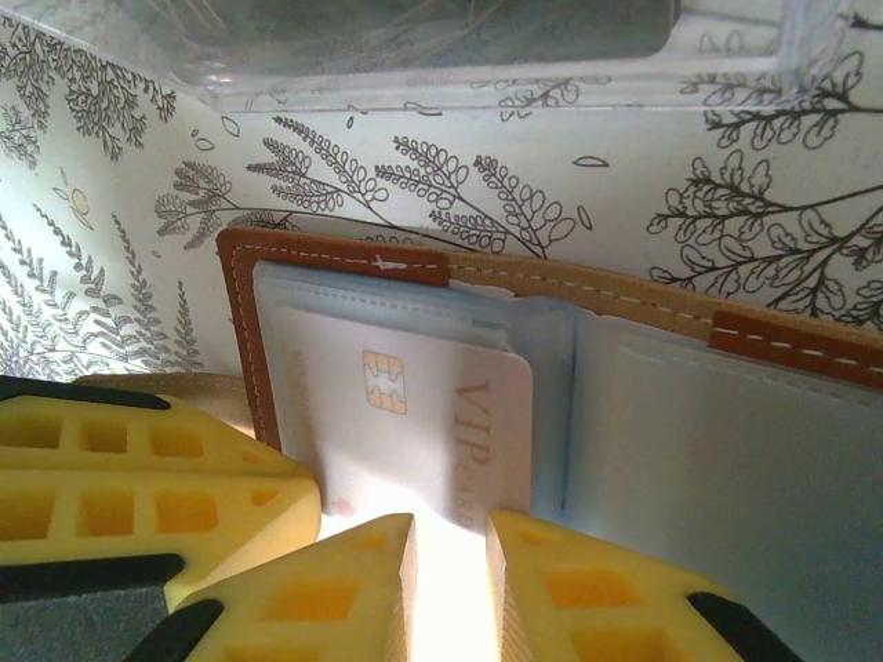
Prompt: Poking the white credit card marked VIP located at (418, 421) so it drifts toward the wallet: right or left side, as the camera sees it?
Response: left

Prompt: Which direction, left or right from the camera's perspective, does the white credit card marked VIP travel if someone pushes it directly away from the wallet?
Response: left

